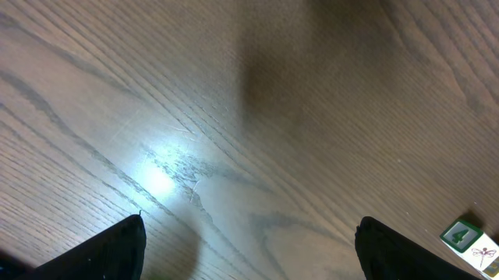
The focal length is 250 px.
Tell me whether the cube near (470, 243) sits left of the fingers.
No.
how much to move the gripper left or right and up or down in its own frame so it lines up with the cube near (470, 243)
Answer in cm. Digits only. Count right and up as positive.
(21.0, -12.3)
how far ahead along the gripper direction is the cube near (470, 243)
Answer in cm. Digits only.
10.2
